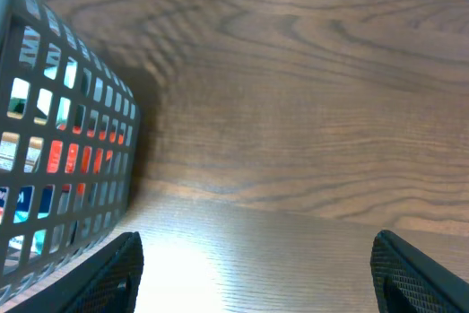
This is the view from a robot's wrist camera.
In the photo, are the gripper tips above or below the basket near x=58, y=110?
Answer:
below
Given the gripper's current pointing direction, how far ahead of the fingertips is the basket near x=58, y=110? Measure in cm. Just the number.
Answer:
14.5
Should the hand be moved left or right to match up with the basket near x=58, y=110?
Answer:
left
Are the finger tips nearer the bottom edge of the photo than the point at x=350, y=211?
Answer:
yes
